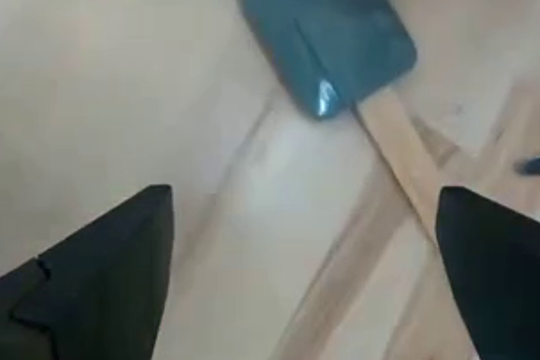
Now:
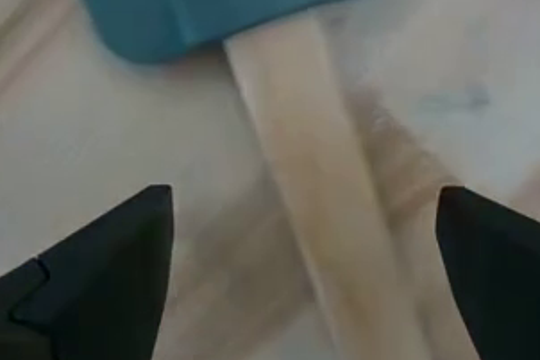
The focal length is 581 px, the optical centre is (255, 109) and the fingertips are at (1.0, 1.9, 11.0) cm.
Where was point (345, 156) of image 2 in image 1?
[413, 140]
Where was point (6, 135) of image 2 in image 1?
[273, 164]
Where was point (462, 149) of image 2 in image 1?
[457, 132]
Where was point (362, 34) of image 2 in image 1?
[408, 91]
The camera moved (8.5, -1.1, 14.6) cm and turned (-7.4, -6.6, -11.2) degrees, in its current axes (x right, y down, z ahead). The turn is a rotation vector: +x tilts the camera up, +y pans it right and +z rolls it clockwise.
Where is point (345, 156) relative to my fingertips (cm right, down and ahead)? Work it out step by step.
Match in image 1: (413, 140)
Lens distortion: small
Without the rotation = (413, 140) rotated by (7.4, 6.6, 11.2) degrees = (485, 103)
Parallax in x = 485 - 345 = 140 px
Pixels from centre = 485 - 255 = 230 px
Depth = (focal length · move right - pixels from centre · move ahead) / parallax = (581 · 8.5 - 230 · 14.6) / 140 = (4938.5 - 3358) / 140 = 1580.5 / 140 = 11.3 cm
Right of the camera = (x - centre x) · depth / focal length = (345 - 255) · 11.3 / 581 = 1.8 cm
Down from the camera = (y - centre y) · depth / focal length = (156 - 109) · 11.3 / 581 = 0.9 cm
Offset = (right, down, depth) - fingertips = (1.8, 0.9, 11.3) - (1.0, 1.9, 11.0) = (0.8, -1.0, 0.3) cm
Between the fingers? maybe
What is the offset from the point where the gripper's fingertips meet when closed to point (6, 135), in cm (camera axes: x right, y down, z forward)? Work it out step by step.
Match in image 1: (273, 164)
Lens distortion: small
Without the rotation = (273, 164) rotated by (7.4, 6.6, 11.2) degrees = (336, 98)
Parallax in x = 336 - 6 = 330 px
Pixels from centre = 336 - 255 = 81 px
Depth = (focal length · move right - pixels from centre · move ahead) / parallax = (581 · 8.5 - 81 · 14.6) / 330 = (4938.5 - 1182.6) / 330 = 3755.9 / 330 = 11.4 cm
Right of the camera = (x - centre x) · depth / focal length = (6 - 255) · 11.4 / 581 = -4.9 cm
Down from the camera = (y - centre y) · depth / focal length = (135 - 109) · 11.4 / 581 = 0.5 cm
Offset = (right, down, depth) - fingertips = (-4.9, 0.5, 11.4) - (1.0, 1.9, 11.0) = (-5.9, -1.4, 0.4) cm
Between the fingers? no
